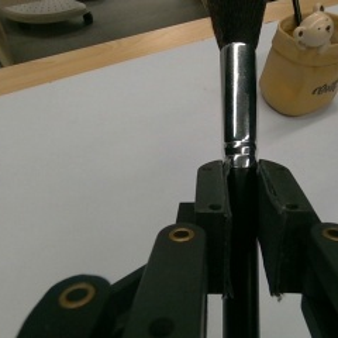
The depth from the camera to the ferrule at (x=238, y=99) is 9 centimetres.
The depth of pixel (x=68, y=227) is 24 centimetres.
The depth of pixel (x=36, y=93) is 36 centimetres.
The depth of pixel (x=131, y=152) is 29 centimetres.
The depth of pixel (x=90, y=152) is 29 centimetres.
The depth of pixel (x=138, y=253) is 22 centimetres.
